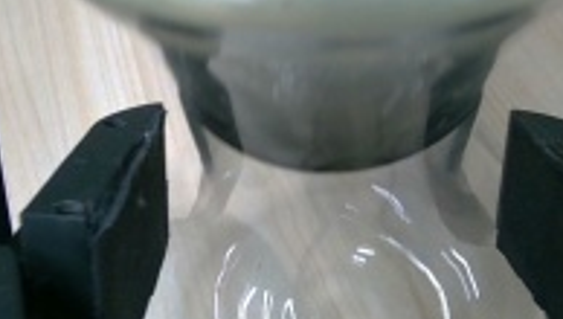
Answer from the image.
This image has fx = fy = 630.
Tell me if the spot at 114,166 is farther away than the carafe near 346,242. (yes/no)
No
